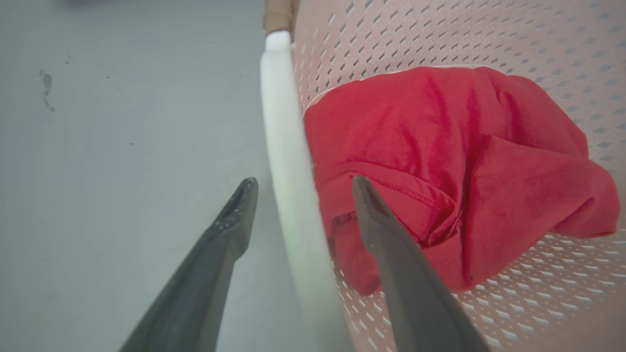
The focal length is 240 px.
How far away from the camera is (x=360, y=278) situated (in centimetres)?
17.4

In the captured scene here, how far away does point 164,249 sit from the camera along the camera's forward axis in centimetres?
22.9

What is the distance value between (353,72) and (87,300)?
1.089 ft

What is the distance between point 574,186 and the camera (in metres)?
0.17

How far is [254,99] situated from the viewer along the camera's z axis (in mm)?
247

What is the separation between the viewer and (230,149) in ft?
0.79

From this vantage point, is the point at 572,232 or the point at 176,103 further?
the point at 176,103

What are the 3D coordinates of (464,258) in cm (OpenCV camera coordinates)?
(12.2, 7.2, 18.7)

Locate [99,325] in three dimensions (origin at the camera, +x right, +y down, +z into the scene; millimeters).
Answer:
(-201, 150, 213)

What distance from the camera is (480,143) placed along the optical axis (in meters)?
0.20

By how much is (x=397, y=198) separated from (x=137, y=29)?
310 mm

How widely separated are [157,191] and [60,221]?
10.4cm

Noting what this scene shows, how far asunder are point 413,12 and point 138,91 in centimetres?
26.6

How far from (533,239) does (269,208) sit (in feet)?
0.72

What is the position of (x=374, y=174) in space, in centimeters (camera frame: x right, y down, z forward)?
(5.1, 0.5, 19.2)

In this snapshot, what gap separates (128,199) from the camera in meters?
0.23

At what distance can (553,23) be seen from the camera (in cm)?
18.8

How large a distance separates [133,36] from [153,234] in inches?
8.15

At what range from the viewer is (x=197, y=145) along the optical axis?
0.787 feet
